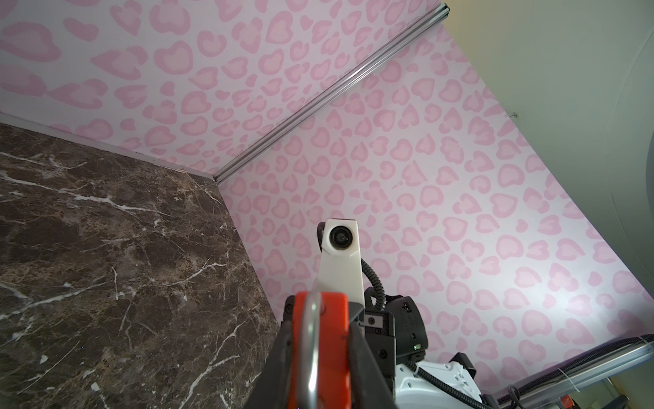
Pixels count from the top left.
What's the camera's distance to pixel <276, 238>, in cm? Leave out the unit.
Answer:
84.9
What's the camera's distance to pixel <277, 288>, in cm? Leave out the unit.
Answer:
83.4
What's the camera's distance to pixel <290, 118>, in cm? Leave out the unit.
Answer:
82.4
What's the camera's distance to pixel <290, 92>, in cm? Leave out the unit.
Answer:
71.6
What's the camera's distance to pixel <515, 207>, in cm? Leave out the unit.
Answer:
68.7
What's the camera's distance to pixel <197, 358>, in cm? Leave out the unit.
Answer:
44.7
